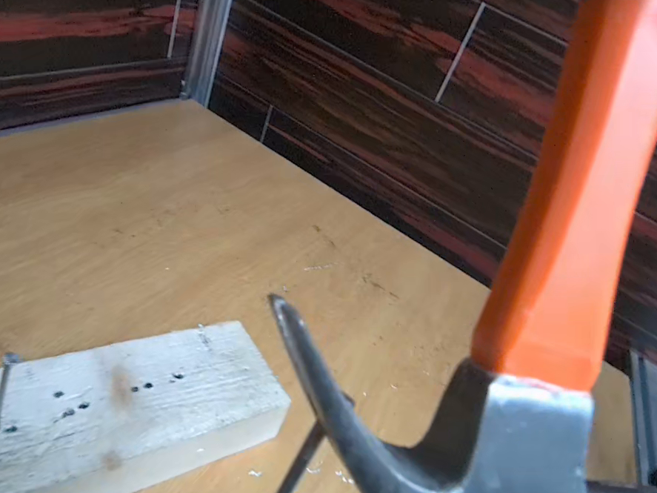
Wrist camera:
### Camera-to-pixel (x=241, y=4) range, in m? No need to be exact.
Measured from the camera, pixel (x=241, y=4) is 0.75 metres away.

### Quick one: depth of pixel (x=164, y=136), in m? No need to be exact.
The depth of pixel (x=164, y=136) is 0.64 metres.

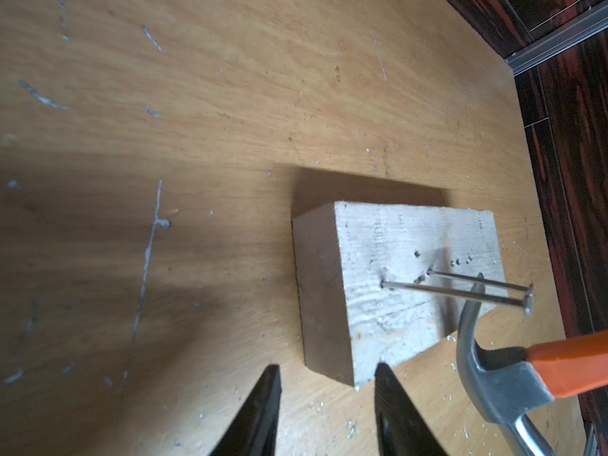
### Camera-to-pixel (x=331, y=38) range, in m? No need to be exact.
Measured from the camera, pixel (x=331, y=38) is 0.19 metres away.

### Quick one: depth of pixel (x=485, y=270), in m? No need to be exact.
The depth of pixel (x=485, y=270) is 0.20 metres.

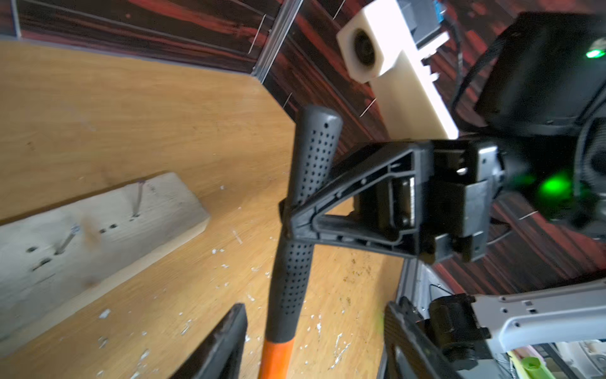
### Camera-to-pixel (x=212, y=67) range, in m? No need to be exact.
Measured from the camera, pixel (x=212, y=67) is 0.59 metres away.

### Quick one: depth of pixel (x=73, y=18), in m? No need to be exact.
The depth of pixel (x=73, y=18) is 0.34 metres.

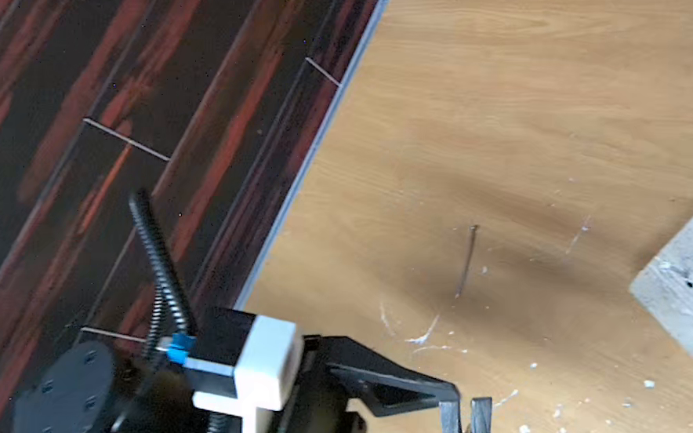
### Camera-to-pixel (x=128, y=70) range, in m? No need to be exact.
Measured from the camera, pixel (x=128, y=70) is 0.72 metres away.

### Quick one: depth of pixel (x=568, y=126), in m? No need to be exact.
The depth of pixel (x=568, y=126) is 0.53 metres.

